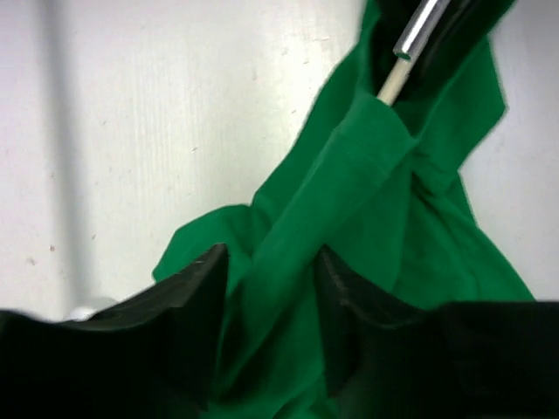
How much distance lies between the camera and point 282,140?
0.284m

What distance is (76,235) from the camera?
322 millimetres

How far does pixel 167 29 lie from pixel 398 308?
0.317 meters

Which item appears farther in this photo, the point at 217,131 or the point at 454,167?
the point at 217,131

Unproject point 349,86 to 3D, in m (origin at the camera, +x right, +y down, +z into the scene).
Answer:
(0.051, -0.096, 0.256)

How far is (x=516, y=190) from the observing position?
25.4 cm

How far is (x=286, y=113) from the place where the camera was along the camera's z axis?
0.283m

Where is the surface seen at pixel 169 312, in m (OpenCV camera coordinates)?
(-0.026, 0.023, 0.078)

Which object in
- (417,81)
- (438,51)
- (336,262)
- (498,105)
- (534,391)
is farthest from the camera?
(498,105)

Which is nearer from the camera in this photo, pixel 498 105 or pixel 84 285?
pixel 498 105

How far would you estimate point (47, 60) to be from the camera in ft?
1.055

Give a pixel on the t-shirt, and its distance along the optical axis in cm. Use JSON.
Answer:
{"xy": [349, 192], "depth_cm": 14.8}

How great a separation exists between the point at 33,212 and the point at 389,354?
38.1 centimetres

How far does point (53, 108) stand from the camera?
0.322 meters

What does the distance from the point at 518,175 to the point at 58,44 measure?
16.36 inches

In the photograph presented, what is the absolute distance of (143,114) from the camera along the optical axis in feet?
1.003

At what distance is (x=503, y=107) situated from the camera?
0.244 metres

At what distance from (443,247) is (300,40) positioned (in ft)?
0.653
